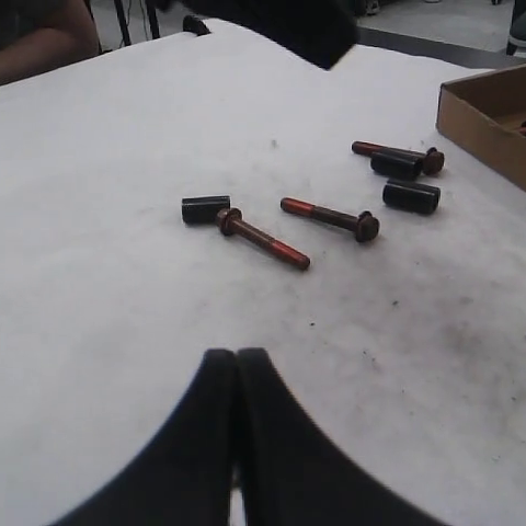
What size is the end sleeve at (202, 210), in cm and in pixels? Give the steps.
Physical size ~ 3.4 cm
Endpoints: (182, 212), (228, 208)
Apparent size = sqrt((228 - 182)**2 + (212 - 208)**2) = 46 px
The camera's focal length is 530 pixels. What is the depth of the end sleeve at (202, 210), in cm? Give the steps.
Distance from the camera = focal length * physical size / apparent size = 530 * 3.4 / 46 = 39.2 cm
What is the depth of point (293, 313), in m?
0.305
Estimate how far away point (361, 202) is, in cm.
39.0
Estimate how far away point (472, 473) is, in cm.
22.1
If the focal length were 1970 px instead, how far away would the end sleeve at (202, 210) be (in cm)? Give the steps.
Distance from the camera = focal length * physical size / apparent size = 1970 * 3.4 / 46 = 145.6 cm
